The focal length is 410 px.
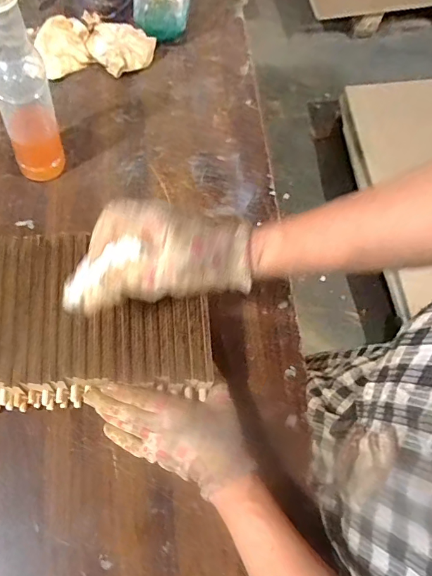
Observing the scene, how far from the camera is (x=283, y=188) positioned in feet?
5.601

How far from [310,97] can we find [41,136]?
5.254 feet

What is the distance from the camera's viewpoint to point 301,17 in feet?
6.758

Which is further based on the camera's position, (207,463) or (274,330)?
(274,330)

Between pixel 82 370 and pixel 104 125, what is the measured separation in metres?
0.399

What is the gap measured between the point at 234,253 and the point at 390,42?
6.476 ft

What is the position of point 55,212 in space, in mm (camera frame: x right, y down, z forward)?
(-216, -93, 558)

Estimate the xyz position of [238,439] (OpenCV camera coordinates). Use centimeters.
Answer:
(2.1, 15.3, 39.7)

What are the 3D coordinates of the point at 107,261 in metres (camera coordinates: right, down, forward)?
(-0.096, -0.019, 0.360)

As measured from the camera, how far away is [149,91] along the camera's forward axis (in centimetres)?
69.5

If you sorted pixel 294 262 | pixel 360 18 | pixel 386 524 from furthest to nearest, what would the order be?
pixel 360 18, pixel 294 262, pixel 386 524

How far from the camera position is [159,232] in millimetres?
362

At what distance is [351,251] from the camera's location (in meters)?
0.380

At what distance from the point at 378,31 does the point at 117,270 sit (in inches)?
79.72

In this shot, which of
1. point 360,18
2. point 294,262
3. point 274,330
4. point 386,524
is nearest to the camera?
point 386,524

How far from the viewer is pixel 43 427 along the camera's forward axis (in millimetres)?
408

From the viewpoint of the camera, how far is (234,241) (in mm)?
376

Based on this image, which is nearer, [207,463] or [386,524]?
[386,524]

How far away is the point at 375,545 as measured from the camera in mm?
236

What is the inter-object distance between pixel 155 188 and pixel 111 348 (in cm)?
26.9

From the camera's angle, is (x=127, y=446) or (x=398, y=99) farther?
(x=398, y=99)

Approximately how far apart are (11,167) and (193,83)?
0.962ft

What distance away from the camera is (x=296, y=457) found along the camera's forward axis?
44.8cm
